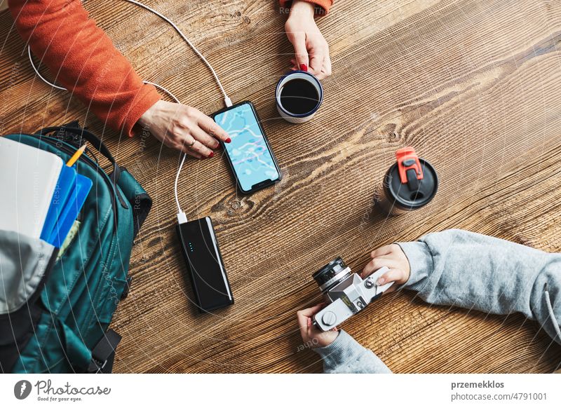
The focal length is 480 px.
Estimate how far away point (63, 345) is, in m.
0.695
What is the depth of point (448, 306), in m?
0.770
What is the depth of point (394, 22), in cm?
83.0
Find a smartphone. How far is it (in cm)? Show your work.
Pixel: (247, 148)
Edge pixels: (233, 105), (261, 188)
Apparent span = √((261 - 233)² + (188 - 105)²) = 88 px
Physical span ≈ 14.6 cm
Depth = focal length · physical span / apparent span = 480 · 14.6 / 88 = 79.6 cm
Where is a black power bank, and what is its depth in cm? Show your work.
Pixel: (205, 264)
Edge pixels: (192, 221), (217, 308)
Apparent span = √((217 - 192)² + (308 - 221)²) = 91 px
Physical span ≈ 14.8 cm
Depth = focal length · physical span / apparent span = 480 · 14.8 / 91 = 78.1 cm
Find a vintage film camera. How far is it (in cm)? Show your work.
Pixel: (344, 292)
Edge pixels: (313, 316), (384, 266)
Apparent span = √((384 - 313)² + (316 - 266)²) = 87 px
Physical span ≈ 12.5 cm
Depth = focal length · physical span / apparent span = 480 · 12.5 / 87 = 69.0 cm
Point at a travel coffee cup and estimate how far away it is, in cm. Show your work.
Pixel: (407, 184)
Edge pixels: (385, 213), (425, 160)
Apparent span = √((425 - 385)² + (213 - 160)²) = 66 px
Physical span ≈ 9.5 cm
Depth = focal length · physical span / apparent span = 480 · 9.5 / 66 = 69.1 cm
